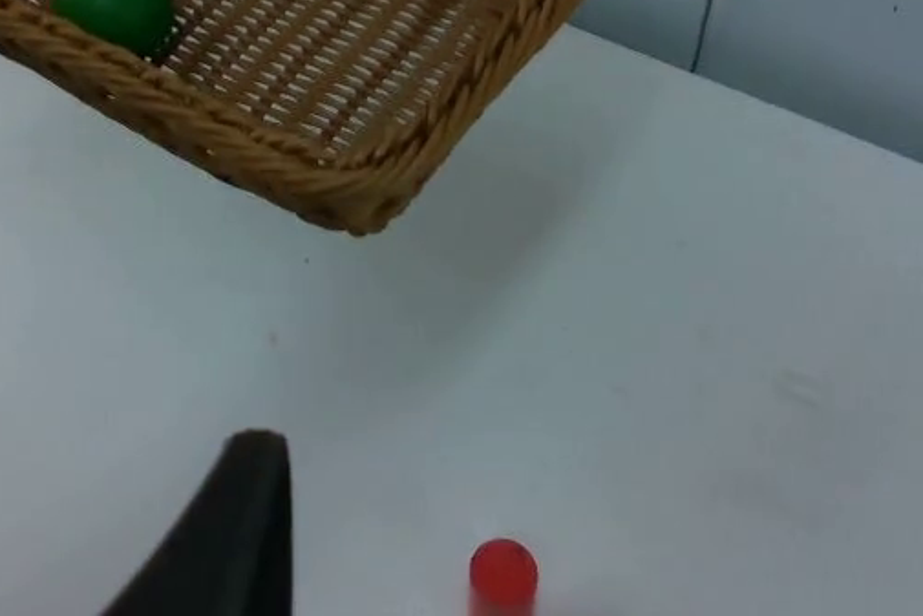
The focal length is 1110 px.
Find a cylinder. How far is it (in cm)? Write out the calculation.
Location: (503, 574)
Endpoints: (470, 577), (538, 577)
Size in the image = 538 - 470 = 68 px
Actual size ~ 2.8 cm
Distance from the camera = focal length * actual size / size in the image = 1110 * 2.8 / 68 = 45.7 cm
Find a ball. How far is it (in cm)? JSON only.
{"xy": [116, 0], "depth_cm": 42.9}
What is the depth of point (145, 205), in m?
0.705
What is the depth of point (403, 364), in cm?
61.4
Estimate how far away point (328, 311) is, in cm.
64.2
